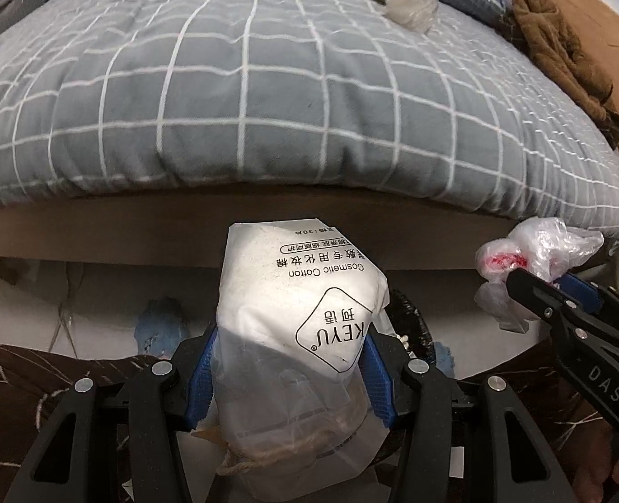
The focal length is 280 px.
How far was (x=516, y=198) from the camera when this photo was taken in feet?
0.662

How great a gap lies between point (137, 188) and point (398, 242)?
26.8 centimetres

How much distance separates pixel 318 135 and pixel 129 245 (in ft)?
0.844

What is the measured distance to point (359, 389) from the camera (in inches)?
3.75

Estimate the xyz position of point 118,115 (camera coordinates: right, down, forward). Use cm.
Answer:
(-11.6, -8.4, 12.6)

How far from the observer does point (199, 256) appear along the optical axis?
0.317 metres

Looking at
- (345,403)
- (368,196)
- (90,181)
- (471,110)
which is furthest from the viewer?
(368,196)

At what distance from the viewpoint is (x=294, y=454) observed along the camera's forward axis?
8.3 centimetres

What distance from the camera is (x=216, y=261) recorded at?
33.3 centimetres

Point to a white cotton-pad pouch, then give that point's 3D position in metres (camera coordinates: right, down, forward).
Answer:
(295, 336), at (-0.004, 0.028, 0.089)

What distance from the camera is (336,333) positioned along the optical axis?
9.1 centimetres

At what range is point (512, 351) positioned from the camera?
0.666m

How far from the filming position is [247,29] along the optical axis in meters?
0.147

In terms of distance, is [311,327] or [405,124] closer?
[311,327]

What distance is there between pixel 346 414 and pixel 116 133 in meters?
0.193

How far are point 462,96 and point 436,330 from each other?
61.2 cm

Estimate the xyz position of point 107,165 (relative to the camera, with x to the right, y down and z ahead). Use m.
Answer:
(-0.130, -0.056, 0.139)

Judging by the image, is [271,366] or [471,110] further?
[471,110]
